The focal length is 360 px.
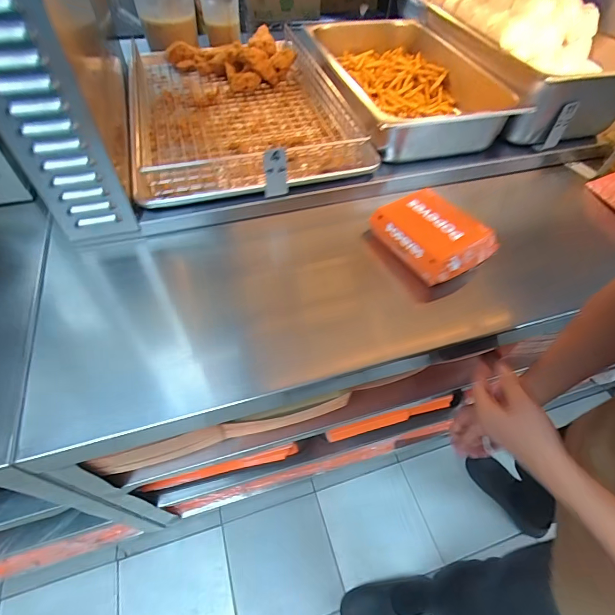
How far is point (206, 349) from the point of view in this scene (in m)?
0.88

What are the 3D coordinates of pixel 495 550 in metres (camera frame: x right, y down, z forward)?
(0.549, 0.708, 1.055)

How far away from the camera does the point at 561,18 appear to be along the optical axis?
30.61 inches

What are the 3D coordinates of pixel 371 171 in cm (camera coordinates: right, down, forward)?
(12.2, -26.0, 69.2)

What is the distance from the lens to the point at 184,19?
1013mm

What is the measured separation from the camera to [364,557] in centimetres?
106.1

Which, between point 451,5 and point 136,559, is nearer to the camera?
point 451,5

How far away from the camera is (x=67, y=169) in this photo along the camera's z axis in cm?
51.0

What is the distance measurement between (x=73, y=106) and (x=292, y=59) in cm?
64.8

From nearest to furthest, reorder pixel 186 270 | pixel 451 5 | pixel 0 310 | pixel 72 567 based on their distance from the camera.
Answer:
pixel 186 270
pixel 0 310
pixel 451 5
pixel 72 567

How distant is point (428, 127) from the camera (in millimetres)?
660

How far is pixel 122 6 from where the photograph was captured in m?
0.95

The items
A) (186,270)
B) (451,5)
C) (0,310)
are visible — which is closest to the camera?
(186,270)

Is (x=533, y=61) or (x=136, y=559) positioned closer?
(x=533, y=61)

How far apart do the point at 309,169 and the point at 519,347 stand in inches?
21.82

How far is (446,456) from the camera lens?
1190 mm

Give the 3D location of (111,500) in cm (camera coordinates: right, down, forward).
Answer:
(-34.0, 33.6, 63.0)

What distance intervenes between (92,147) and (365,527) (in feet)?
3.86

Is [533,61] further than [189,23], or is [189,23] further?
[189,23]

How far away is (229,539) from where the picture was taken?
105.5 cm

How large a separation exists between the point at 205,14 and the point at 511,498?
169.4 cm

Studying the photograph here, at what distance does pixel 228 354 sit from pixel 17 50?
661 millimetres

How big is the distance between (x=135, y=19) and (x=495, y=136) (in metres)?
0.99
